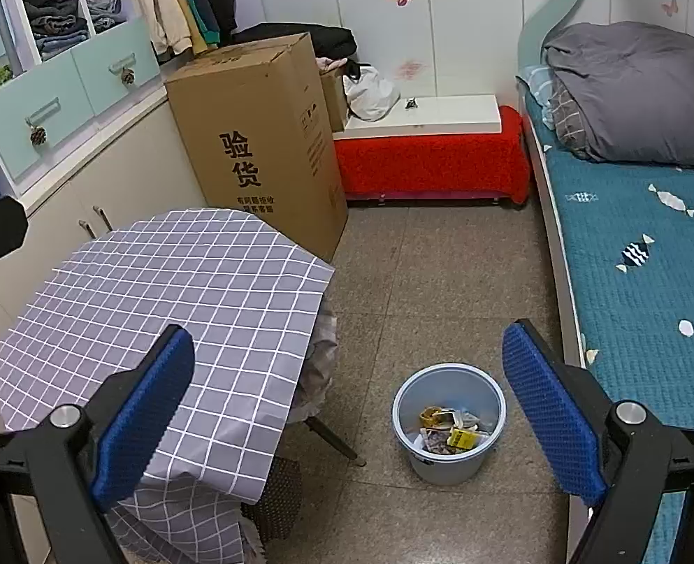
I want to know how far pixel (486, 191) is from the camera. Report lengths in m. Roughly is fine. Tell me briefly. Its depth is about 1.68 meters.
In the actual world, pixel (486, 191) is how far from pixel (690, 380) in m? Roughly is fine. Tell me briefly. It comes to 1.22 meters.
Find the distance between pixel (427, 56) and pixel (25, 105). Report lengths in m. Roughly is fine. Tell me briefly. 1.58 meters
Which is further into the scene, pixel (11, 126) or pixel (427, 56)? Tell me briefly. Pixel (427, 56).
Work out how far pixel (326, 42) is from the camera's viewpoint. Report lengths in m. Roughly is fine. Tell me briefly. I'd say 1.53 meters.
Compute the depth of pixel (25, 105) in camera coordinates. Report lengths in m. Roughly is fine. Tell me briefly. Approximately 0.86 meters.
